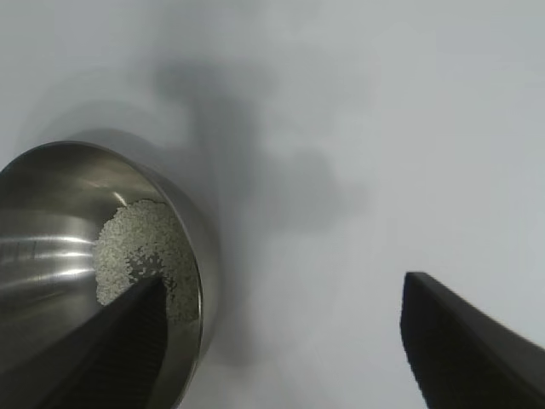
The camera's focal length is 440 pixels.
Q1. Kindly provide the distance between point (218, 387) and point (260, 48).
1: 17.5 in
2: 5.9 in
3: 10.1 in
A1. 3

Q2. What distance separates point (399, 371) from the camera?
1: 5.1 in
2: 11.6 in
3: 7.7 in
4: 3.4 in
A2. 2

Q3. Say the depth of point (152, 87).
1: 14.0 in
2: 66.1 in
3: 30.4 in
4: 6.4 in
A3. 1

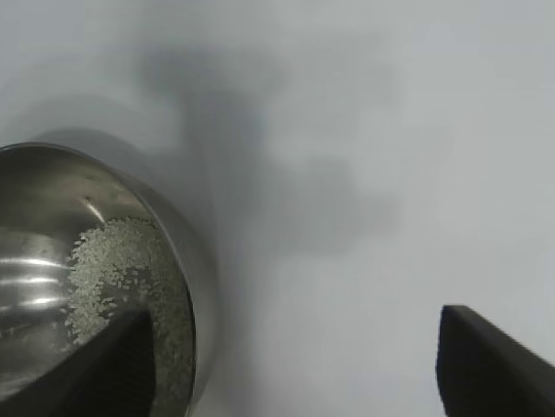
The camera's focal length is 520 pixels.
Q4. Kindly provide the distance between point (505, 19) and point (447, 340).
1: 18.9 in
2: 9.3 in
A4. 2

Q5. What distance separates point (33, 58) from the camera?
1: 15.0 in
2: 24.2 in
A5. 1

Q6. Say the depth of point (371, 236).
1: 19.8 in
2: 12.0 in
3: 32.5 in
4: 7.3 in
A6. 2

